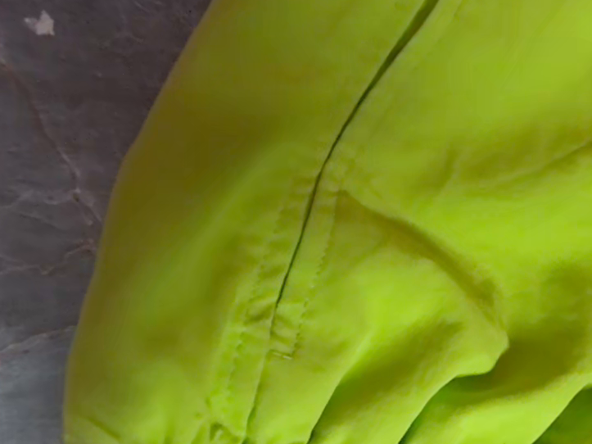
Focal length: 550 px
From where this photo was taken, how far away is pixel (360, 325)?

Around 0.169 meters

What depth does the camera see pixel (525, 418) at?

Around 0.181 meters

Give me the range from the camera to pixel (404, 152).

Around 0.180 meters

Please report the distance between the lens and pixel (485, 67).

Around 0.184 meters

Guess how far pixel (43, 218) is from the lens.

Around 0.184 meters

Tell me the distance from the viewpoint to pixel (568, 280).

Around 0.192 meters

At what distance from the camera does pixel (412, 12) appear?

Around 0.178 meters

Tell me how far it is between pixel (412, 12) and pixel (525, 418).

Around 0.135 meters

